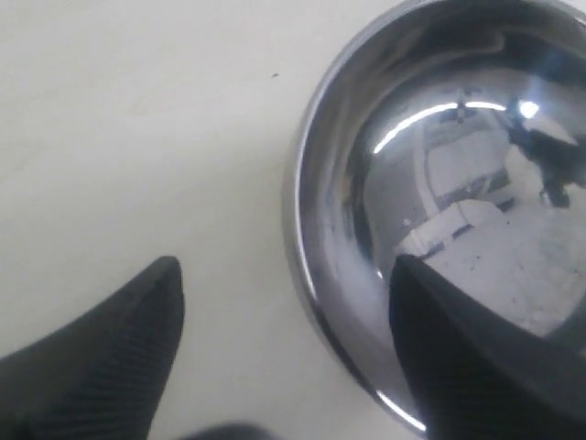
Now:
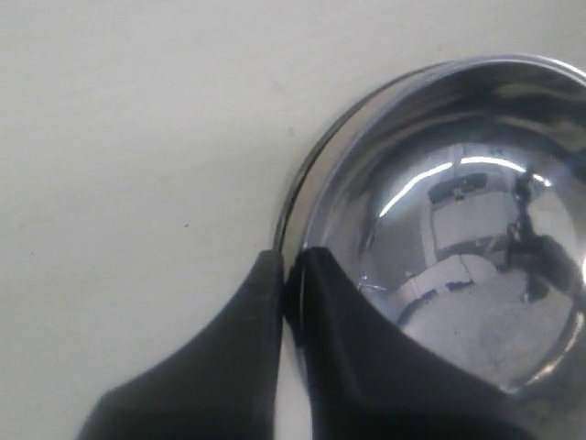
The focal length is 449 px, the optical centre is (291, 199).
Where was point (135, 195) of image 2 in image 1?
out of view
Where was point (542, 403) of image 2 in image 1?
out of view
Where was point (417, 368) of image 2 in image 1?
on the gripper
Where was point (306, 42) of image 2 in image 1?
out of view
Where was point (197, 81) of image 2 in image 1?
out of view
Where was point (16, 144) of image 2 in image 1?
out of view
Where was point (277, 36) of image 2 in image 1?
out of view
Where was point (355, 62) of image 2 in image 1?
out of view
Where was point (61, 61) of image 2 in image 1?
out of view
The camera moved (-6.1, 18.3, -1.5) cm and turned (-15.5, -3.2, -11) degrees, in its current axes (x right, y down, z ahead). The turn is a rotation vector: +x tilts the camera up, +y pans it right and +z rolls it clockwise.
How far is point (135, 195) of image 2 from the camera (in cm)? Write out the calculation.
Match in image 1: out of view, so can't triangulate
Depth by eye ≈ 20.7 cm
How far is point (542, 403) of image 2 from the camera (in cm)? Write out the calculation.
Match in image 1: out of view, so can't triangulate
Depth by eye ≈ 17.3 cm
